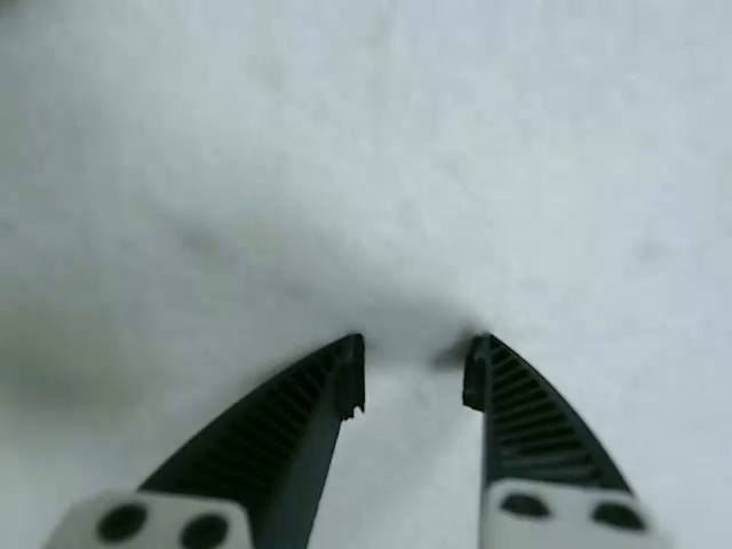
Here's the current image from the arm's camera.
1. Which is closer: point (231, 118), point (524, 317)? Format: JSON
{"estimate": "point (231, 118)"}
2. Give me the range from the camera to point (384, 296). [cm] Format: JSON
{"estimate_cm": 14.8}
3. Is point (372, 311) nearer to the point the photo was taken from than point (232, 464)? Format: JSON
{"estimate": false}
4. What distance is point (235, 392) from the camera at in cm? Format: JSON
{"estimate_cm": 15.8}
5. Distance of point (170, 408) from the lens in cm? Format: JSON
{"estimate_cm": 15.8}
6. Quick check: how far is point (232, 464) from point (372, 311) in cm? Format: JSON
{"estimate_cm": 6.9}
